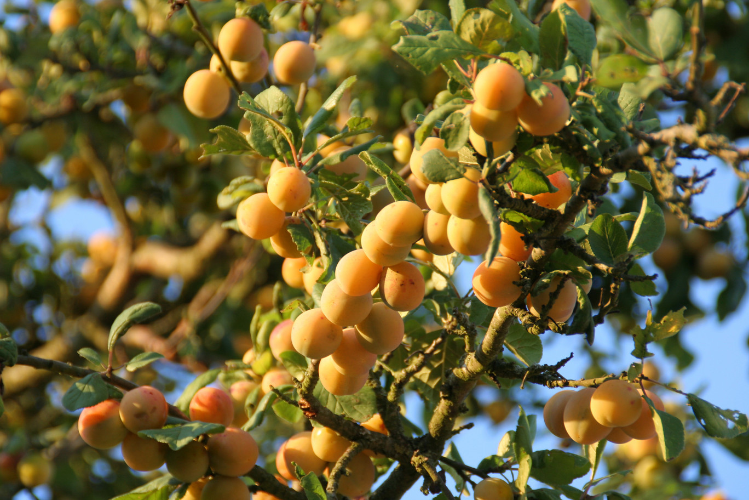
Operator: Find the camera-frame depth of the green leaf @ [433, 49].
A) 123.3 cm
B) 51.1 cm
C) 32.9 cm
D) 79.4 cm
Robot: B) 51.1 cm
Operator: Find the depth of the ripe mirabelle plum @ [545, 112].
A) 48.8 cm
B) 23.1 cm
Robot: A) 48.8 cm
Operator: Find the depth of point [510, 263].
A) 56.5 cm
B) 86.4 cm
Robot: A) 56.5 cm
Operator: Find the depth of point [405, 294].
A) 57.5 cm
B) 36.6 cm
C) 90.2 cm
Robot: A) 57.5 cm
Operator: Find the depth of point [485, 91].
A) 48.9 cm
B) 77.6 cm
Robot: A) 48.9 cm
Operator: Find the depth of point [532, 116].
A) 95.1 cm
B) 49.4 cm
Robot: B) 49.4 cm
